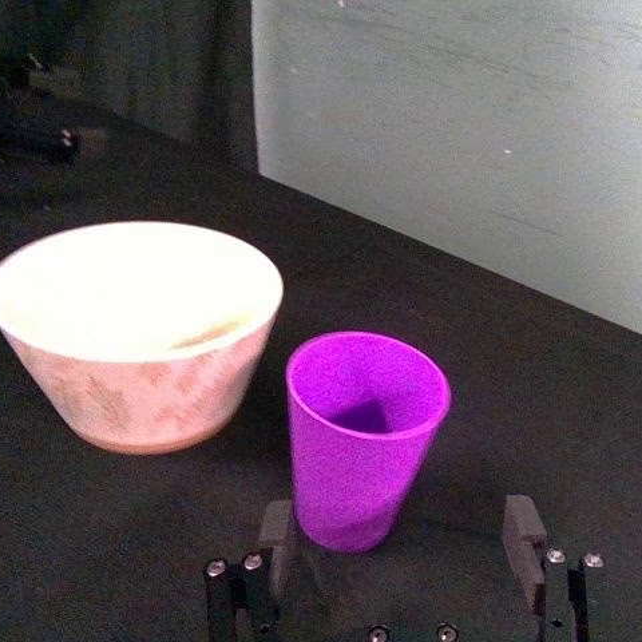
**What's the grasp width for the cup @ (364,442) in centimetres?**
5.5 cm

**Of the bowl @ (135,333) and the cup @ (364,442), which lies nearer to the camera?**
The cup

